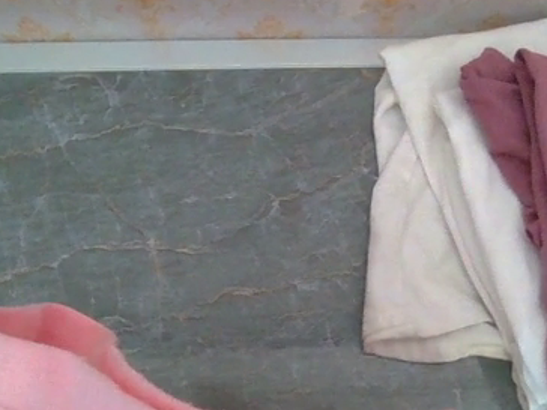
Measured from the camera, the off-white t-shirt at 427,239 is 29.5 cm away.
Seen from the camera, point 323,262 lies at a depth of 30.7 cm.
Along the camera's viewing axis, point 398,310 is 27.8 cm out.
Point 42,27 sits 37.3 cm from the camera.
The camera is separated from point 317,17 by 36.2 cm.
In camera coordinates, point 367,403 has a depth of 27.8 cm.
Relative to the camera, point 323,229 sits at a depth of 31.4 cm.
